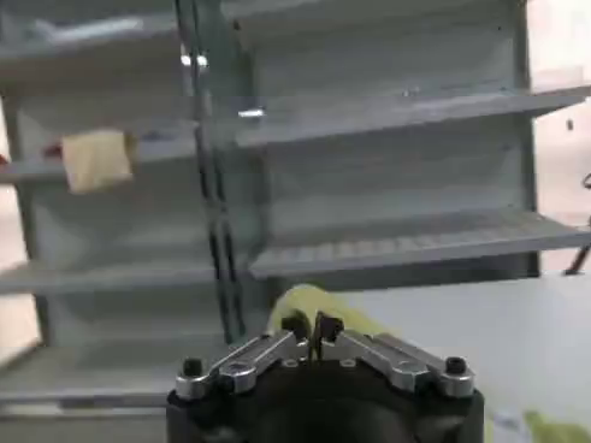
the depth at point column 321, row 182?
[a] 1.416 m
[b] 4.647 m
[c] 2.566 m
[a]
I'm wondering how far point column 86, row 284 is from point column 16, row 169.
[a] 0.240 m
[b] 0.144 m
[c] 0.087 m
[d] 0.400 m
[d]
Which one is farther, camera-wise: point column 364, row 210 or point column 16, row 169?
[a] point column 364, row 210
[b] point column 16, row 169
[a]
